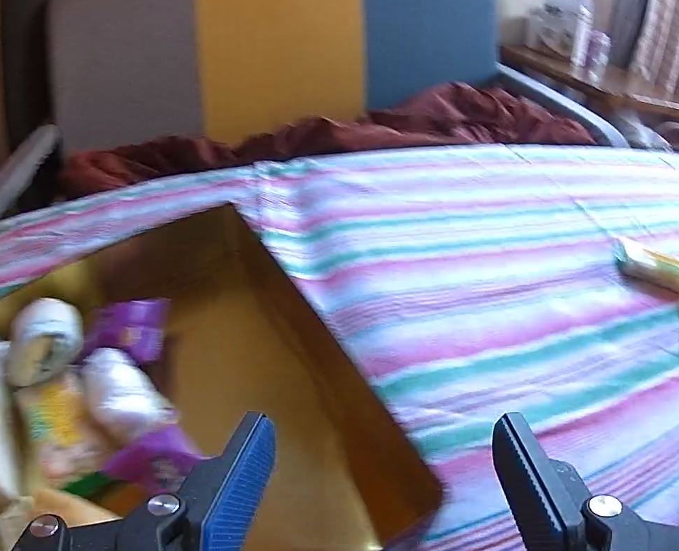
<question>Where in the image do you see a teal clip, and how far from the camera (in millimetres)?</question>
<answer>There isn't a teal clip in this view.</answer>
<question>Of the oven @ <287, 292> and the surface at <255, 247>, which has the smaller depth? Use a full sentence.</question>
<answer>I don't see the oven anywhere in the frame.</answer>
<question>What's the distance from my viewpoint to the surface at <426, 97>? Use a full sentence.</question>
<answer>Relative to the camera, the surface at <426, 97> sits at a depth of 692mm.</answer>
